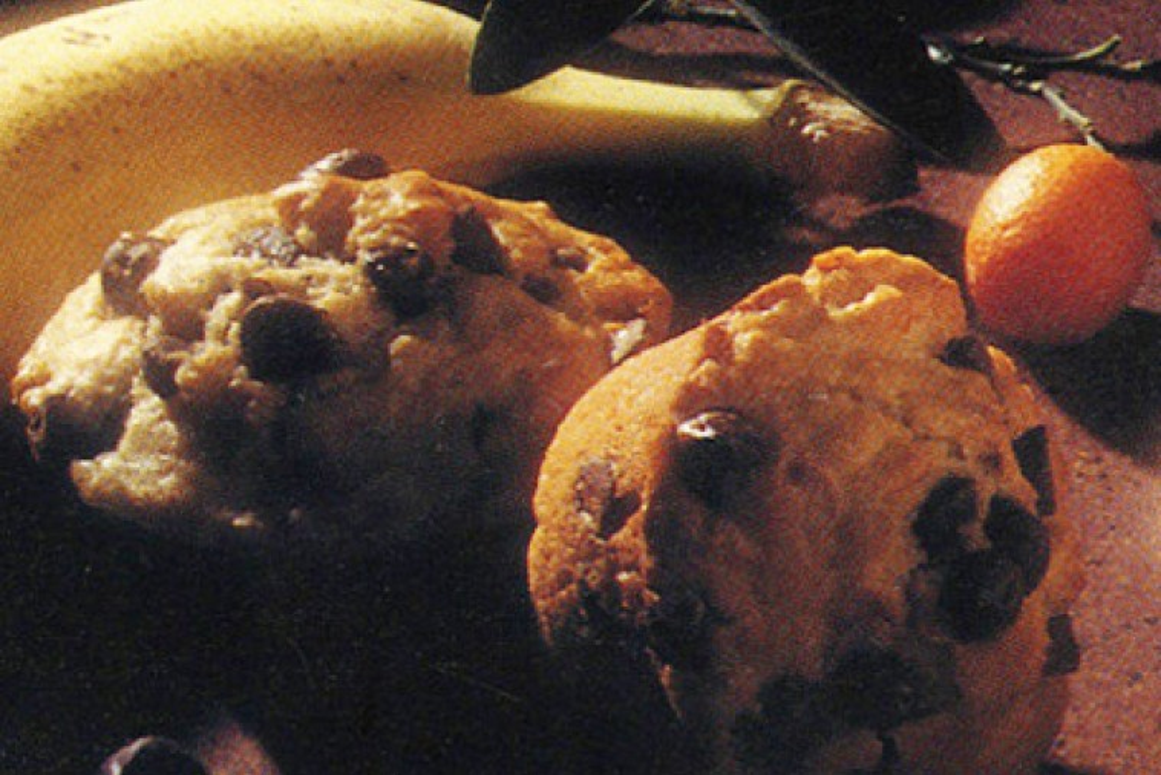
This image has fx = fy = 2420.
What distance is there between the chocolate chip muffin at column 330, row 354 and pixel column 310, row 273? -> Around 1.0cm
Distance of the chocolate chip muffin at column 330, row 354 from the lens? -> Around 24.7cm
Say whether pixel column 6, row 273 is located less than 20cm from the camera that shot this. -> No
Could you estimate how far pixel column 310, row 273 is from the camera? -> Around 25.2cm
